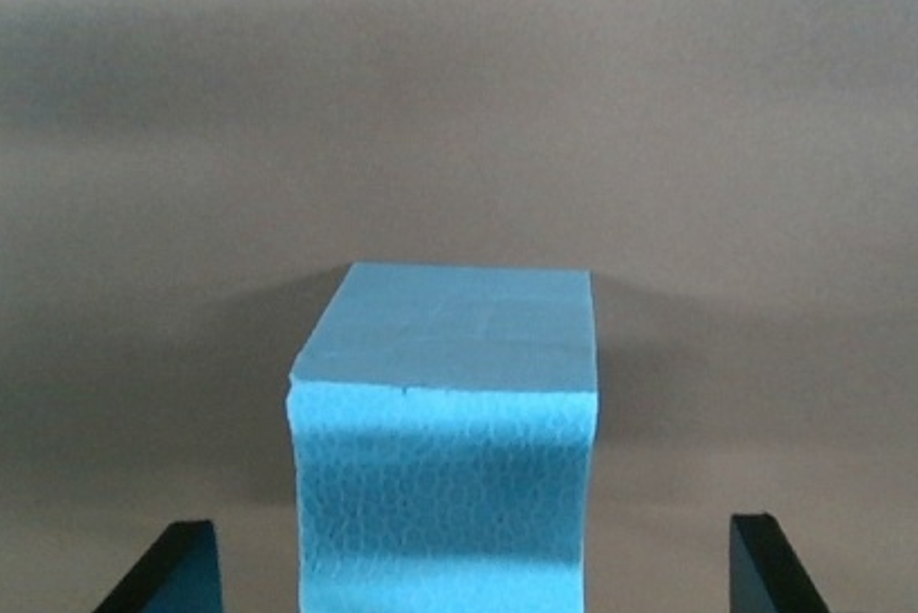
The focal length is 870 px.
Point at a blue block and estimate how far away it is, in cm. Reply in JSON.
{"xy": [445, 380], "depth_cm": 15.4}
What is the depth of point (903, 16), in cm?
19.3
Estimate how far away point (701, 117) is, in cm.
20.1
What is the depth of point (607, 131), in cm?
20.3
